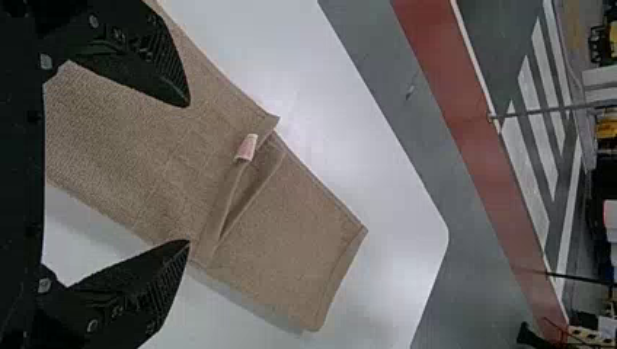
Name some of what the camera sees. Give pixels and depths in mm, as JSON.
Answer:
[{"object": "towel", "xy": [291, 240], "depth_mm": 385}, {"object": "small pale tag", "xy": [246, 147], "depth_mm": 320}]

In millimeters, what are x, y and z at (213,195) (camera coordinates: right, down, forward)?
(-94, 22, 312)

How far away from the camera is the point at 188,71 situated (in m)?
0.300

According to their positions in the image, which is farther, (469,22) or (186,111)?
(469,22)

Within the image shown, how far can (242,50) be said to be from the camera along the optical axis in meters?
0.357

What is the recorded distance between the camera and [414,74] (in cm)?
215.1

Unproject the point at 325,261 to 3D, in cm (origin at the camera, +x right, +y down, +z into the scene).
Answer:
(2.2, 11.6, 41.6)

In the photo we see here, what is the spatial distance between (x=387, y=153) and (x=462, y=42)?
2.717 m

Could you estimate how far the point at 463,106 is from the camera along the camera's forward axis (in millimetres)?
2690

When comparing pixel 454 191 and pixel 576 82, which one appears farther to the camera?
pixel 576 82

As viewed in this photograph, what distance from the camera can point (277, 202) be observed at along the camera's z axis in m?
0.377

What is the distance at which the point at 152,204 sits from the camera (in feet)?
0.902

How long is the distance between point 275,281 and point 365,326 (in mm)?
212

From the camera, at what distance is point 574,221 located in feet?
19.023

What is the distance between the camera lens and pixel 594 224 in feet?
21.647

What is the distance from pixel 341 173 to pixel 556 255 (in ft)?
19.433

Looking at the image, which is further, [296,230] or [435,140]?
[435,140]

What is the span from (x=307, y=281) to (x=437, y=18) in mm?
2607
